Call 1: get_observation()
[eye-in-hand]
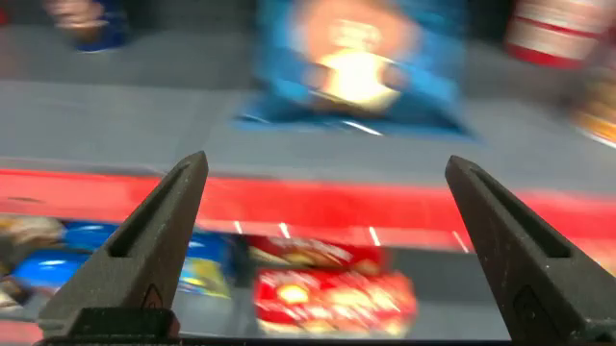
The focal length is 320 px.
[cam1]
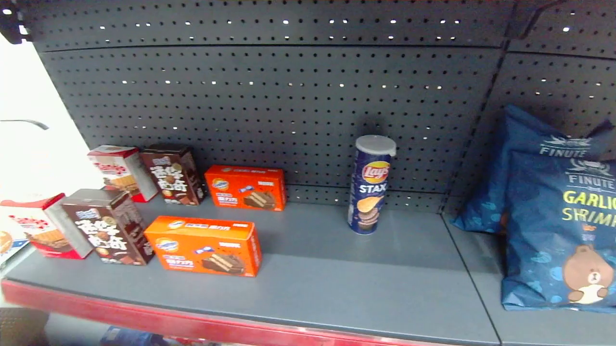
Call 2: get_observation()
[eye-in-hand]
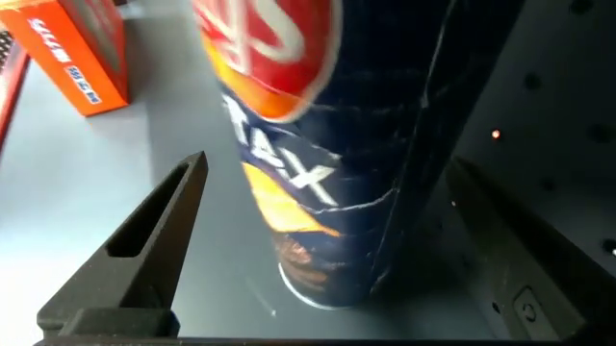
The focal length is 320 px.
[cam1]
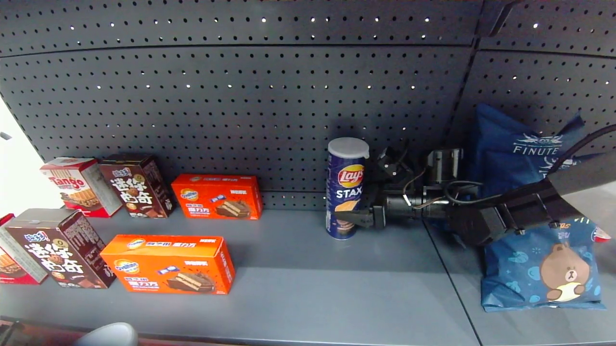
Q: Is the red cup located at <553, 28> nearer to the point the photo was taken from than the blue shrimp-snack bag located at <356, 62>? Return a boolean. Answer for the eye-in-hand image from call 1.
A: False
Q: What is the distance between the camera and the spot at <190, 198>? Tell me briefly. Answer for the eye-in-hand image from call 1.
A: Its depth is about 10.5 cm.
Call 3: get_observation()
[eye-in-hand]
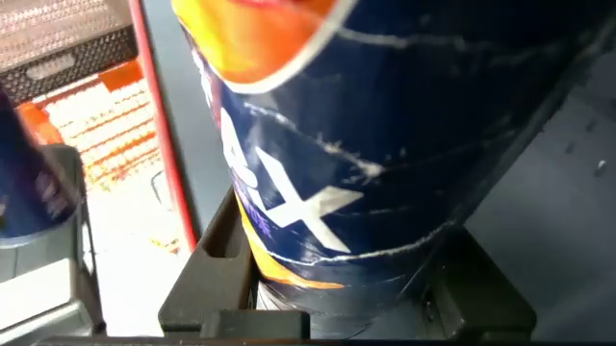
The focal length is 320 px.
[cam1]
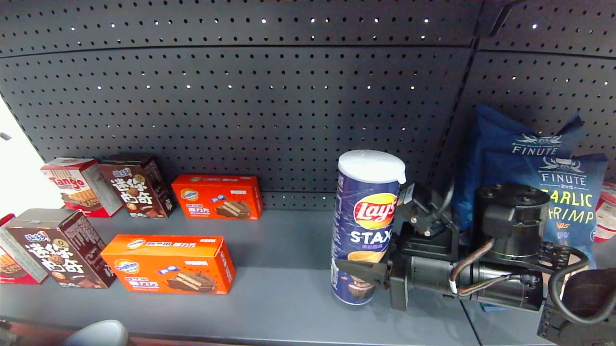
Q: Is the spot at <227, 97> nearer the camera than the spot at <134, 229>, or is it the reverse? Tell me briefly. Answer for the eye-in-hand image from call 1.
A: The spot at <134, 229> is closest.
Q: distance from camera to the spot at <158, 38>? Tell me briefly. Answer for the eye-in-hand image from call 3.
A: The depth is 41.9 cm.
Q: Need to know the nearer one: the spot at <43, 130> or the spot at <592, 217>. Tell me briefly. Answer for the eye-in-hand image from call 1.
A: The spot at <592, 217> is closer to the camera.
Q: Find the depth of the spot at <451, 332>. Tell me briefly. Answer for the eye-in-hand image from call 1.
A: I'd estimate 54.3 cm.
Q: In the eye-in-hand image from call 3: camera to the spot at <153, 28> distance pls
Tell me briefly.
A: Around 43.6 cm.
